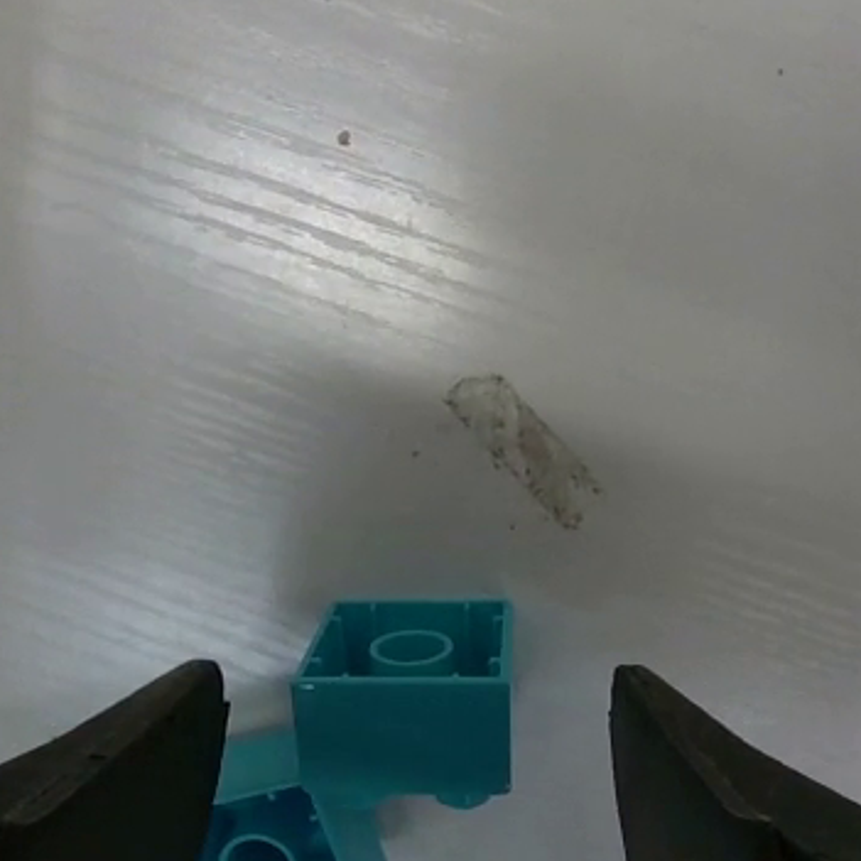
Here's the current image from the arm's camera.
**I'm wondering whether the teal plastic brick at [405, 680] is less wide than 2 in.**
Yes

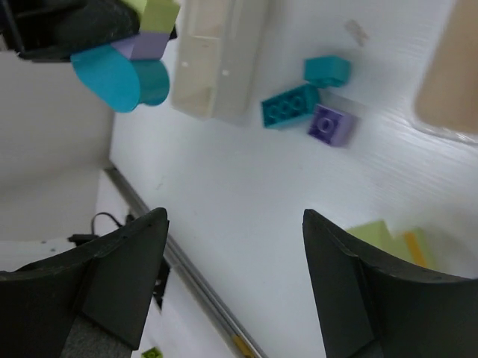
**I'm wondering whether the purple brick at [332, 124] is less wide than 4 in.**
Yes

